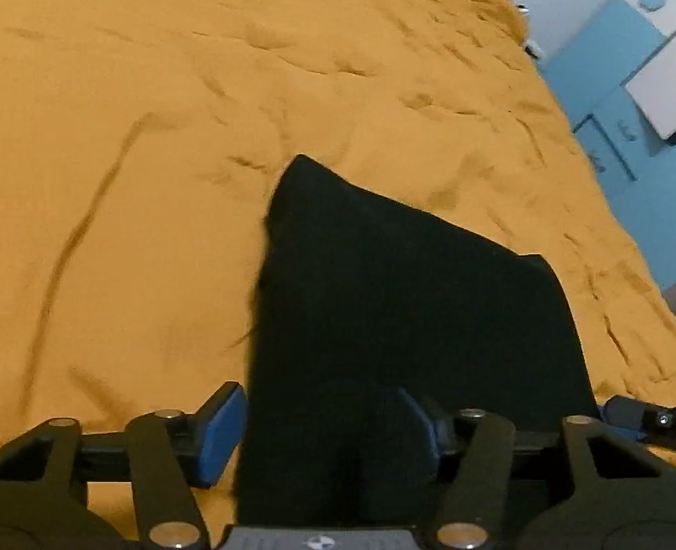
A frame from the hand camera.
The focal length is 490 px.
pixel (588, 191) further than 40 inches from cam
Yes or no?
No

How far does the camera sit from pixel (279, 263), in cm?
23.3 centimetres

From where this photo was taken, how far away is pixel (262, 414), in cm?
18.9 centimetres

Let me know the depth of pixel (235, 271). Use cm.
22.2 centimetres

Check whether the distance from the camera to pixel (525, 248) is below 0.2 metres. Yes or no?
No

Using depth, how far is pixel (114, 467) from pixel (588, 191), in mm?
748 millimetres

